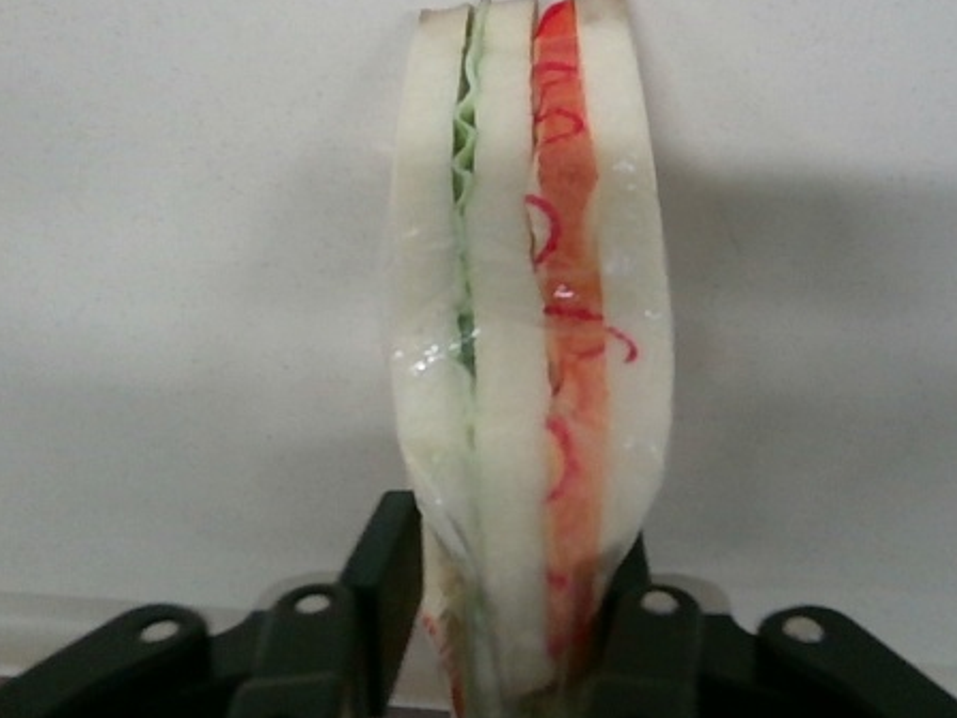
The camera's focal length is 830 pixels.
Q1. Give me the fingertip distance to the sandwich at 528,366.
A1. about 0.051 metres

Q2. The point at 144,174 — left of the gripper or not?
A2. yes

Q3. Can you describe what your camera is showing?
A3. A sandwich in clear wrap is between two black gripper fingers, with its cut face toward the camera. White bread layers are separated by a leafy green filling and an orange-red filling. Behind it is a plain, pale surface with soft shadows.

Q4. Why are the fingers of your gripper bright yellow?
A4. They aren't yellow; the gripper fingers in view are black.

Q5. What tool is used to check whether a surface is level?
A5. A spirit level

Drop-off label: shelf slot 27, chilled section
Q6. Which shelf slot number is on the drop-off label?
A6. The label says shelf slot 27.

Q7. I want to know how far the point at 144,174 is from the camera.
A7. about 0.199 metres

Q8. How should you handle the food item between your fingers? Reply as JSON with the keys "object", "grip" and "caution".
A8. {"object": "wrapped sandwich", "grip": "light, even pressure from both sides", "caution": "avoid crushing the soft bread or tearing the clear wrap"}

